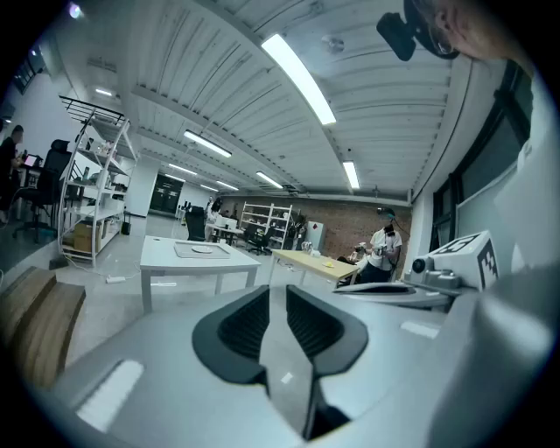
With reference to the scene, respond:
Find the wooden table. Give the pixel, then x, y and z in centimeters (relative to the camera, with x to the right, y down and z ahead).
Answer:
(301,259), at (22.3, 35.6, 125.1)

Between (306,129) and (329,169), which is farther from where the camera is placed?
(329,169)

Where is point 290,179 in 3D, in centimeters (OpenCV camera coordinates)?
(29.6, -111.7, 329.5)

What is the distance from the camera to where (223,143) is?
88.78 inches

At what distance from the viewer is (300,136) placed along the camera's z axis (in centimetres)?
172.0

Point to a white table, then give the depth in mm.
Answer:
(166, 259), 448 mm

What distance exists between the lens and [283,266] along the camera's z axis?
2829mm

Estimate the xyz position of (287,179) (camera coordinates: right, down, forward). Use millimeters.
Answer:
(223, -1093, 3227)

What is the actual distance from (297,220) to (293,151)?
1.671m

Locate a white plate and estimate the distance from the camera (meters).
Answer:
(202, 250), 0.641 meters

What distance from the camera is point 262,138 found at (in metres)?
1.958

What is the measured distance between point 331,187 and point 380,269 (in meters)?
2.608

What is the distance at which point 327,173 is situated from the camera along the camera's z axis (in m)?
2.599

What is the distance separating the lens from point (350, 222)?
3088 millimetres

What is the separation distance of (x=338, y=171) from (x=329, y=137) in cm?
108.6

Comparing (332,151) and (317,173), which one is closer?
(332,151)

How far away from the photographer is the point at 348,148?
1645 millimetres

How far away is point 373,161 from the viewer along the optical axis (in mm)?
1718

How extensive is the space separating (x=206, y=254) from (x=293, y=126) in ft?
5.948

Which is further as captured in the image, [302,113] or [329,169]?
[329,169]
